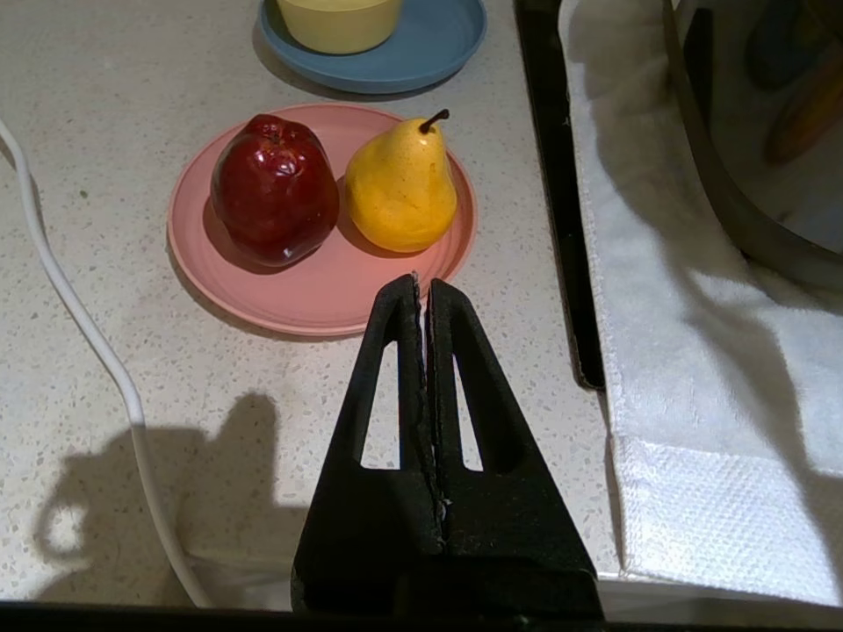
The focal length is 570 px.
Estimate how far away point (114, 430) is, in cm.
29.1
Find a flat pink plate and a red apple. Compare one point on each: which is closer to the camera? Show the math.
Flat pink plate: pixel (323, 290), depth ≈ 33.5 cm
Red apple: pixel (274, 189), depth ≈ 28.7 cm
Compare the depths: 28.7 < 33.5
Answer: red apple
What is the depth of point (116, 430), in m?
0.291
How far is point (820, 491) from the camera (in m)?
0.278
